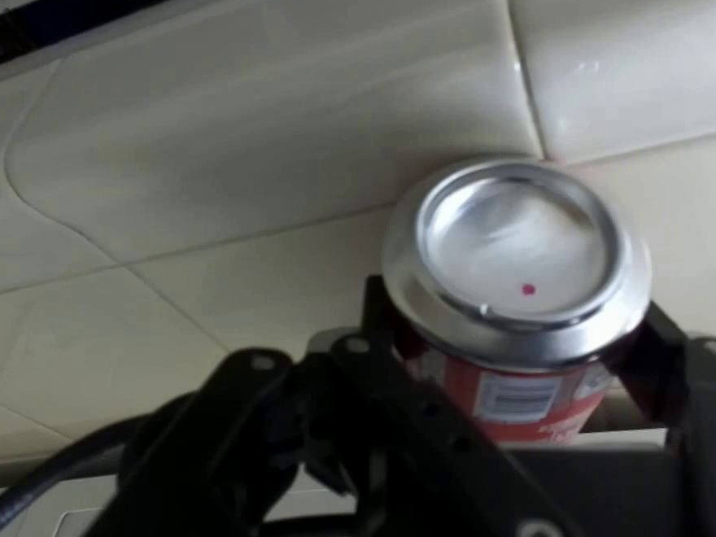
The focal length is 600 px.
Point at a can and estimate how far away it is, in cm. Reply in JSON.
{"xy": [519, 267], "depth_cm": 14.7}
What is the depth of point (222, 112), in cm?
15.8
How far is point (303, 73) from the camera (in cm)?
15.0
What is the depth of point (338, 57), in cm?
14.6
